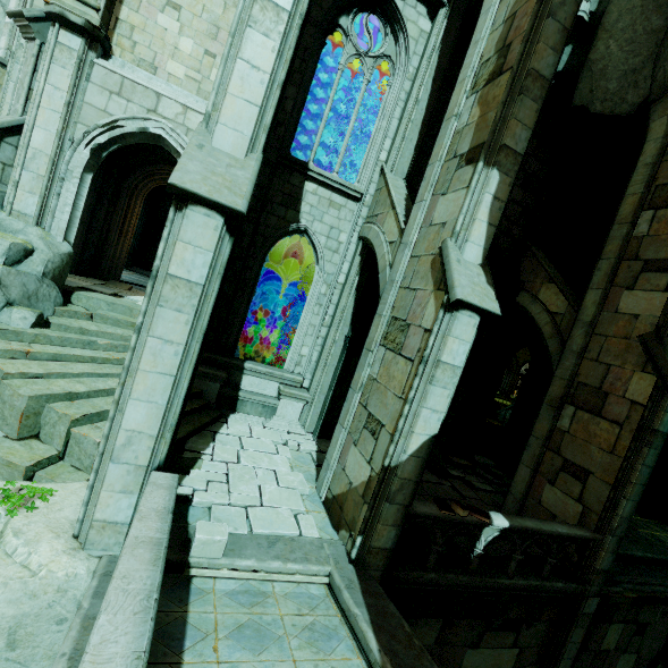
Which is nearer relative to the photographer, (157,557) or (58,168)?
(157,557)

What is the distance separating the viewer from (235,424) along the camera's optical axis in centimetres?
1032

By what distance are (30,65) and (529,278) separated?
1479cm

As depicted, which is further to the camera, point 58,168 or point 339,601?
point 58,168

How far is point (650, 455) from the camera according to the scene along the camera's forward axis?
7894mm

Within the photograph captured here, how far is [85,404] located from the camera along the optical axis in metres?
7.31

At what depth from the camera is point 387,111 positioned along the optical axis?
11099 mm

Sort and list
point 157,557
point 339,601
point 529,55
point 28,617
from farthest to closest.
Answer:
point 529,55 → point 339,601 → point 28,617 → point 157,557

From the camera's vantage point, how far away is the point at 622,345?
28.9 ft

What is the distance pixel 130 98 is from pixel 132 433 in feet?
27.8

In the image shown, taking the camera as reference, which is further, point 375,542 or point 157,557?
point 375,542

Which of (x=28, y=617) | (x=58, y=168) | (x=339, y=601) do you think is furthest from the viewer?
(x=58, y=168)

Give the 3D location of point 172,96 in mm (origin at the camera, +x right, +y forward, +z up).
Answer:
(-3999, 9093, 5903)

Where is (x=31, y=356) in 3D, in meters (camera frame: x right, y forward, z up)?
(-6.30, 7.66, -0.47)

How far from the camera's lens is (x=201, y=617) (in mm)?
4724

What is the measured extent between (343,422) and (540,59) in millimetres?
7624

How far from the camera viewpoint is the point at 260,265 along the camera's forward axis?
10790 mm

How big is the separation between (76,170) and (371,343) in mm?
8195

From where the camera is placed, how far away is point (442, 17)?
10.5m

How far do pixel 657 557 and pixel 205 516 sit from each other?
36.1ft

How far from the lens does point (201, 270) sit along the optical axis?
15.3 feet

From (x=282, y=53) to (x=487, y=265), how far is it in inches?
179

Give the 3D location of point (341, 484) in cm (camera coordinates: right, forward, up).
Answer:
(18, 758, -315)
